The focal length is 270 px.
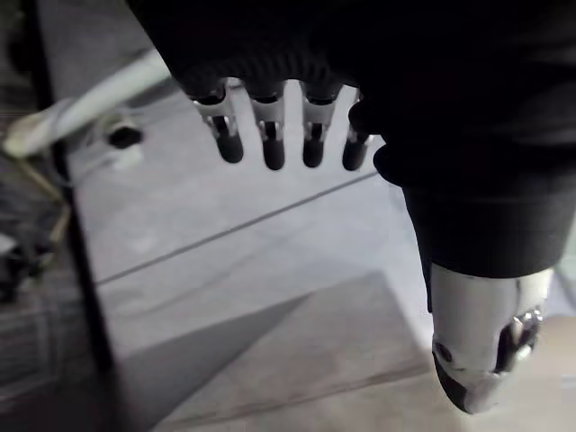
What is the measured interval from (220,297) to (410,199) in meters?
0.60

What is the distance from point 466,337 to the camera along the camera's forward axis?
111 millimetres

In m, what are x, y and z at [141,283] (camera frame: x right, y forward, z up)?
(-0.387, 0.671, -0.148)

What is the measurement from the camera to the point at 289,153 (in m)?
0.63

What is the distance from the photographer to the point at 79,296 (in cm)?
71.3

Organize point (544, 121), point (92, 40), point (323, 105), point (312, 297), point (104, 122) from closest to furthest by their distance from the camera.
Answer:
point (544, 121) < point (323, 105) < point (312, 297) < point (104, 122) < point (92, 40)

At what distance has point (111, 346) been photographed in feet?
2.21

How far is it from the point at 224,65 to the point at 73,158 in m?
0.92

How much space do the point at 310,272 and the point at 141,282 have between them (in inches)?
16.83

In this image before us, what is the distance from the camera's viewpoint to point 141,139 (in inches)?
28.38

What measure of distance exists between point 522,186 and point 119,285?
81.8cm

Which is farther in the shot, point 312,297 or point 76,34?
point 76,34

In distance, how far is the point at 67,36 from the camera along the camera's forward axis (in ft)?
2.82

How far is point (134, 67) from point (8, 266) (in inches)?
19.79

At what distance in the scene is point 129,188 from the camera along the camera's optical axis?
0.71 m

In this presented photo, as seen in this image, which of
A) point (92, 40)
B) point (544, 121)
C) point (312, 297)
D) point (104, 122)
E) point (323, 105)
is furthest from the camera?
point (92, 40)

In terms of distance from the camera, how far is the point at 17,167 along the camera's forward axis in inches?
26.18

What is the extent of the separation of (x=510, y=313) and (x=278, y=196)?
549mm

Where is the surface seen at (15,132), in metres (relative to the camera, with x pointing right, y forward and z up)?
(-0.692, 0.647, 0.225)

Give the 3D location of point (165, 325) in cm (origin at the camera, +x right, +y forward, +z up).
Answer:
(-31.5, 64.4, -24.1)

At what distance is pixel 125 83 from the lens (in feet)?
2.00

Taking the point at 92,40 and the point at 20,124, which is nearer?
the point at 20,124
